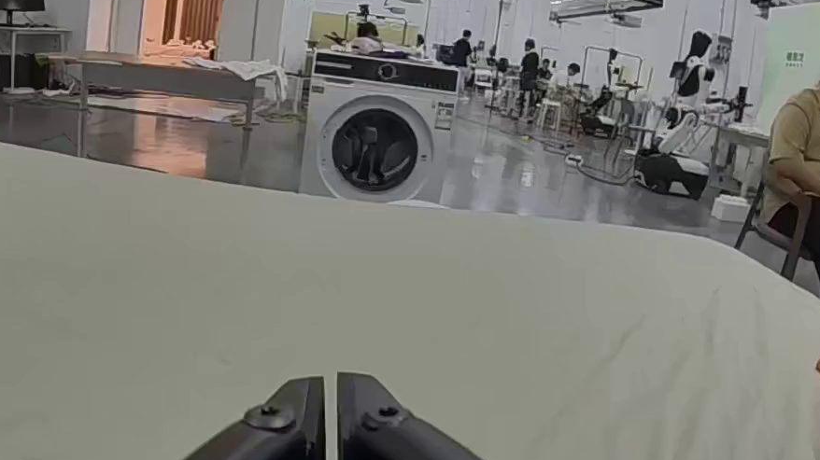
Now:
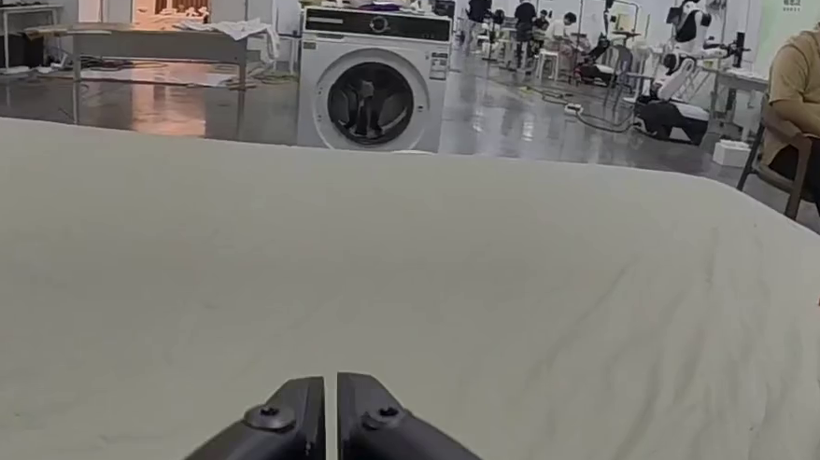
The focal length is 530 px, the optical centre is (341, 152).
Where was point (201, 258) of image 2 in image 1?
[209, 307]
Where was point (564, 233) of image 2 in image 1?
[568, 294]
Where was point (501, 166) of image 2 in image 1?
[501, 214]
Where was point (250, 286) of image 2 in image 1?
[259, 338]
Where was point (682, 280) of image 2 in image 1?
[682, 343]
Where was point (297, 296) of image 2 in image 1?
[305, 350]
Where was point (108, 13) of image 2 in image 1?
[116, 41]
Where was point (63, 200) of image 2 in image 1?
[70, 236]
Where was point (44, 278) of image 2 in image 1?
[51, 317]
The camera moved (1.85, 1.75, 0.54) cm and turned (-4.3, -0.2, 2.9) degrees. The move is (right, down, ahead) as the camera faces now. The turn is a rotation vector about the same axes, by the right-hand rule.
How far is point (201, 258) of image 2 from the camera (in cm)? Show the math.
In image 1: (209, 307)
Lens distortion: small
Corrected for the turn = (209, 307) rotated by (4.3, 0.2, -2.9) degrees = (220, 271)
Disparity in x = 220 - 201 = 19 px
Pixels from centre = 220 - 341 = -121 px
Depth = (focal length * move right - pixels from centre * move ahead) / disparity = (530 * 1.85 - (-121) * 0.54) / 19 = (980.5 - (-65.34)) / 19 = 1045.84 / 19 = 55.0 cm
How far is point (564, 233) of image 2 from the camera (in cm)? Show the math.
In image 1: (568, 294)
Lens distortion: too large to triangulate
Depth by eye ~ 68.8 cm
